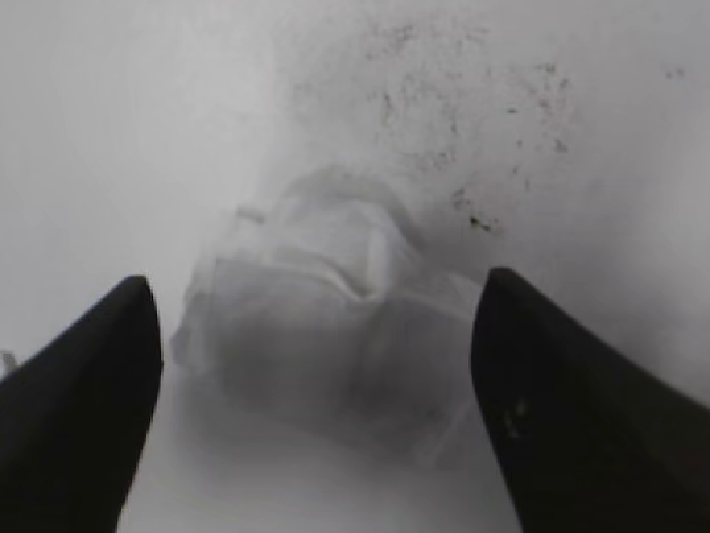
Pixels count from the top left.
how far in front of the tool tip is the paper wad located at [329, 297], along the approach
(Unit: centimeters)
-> 1.2 cm
